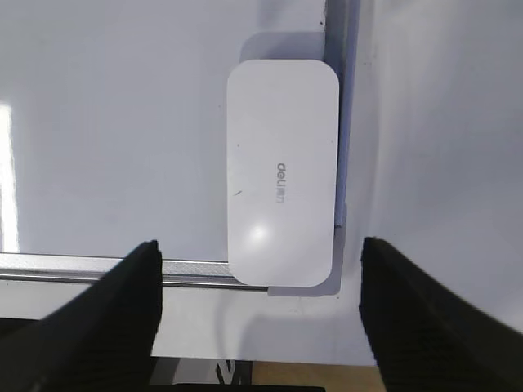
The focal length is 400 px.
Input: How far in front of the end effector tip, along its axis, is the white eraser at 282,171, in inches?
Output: About 4.1 in.
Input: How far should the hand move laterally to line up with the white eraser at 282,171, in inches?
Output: For the white eraser at 282,171: 0.6 in right.
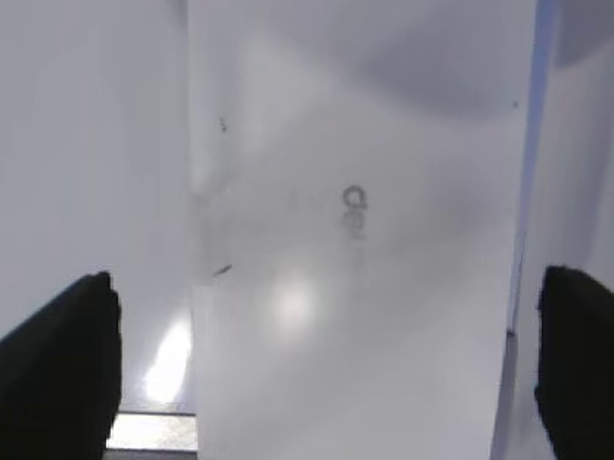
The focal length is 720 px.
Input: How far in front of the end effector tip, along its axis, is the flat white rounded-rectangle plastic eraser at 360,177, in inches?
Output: About 0.7 in.
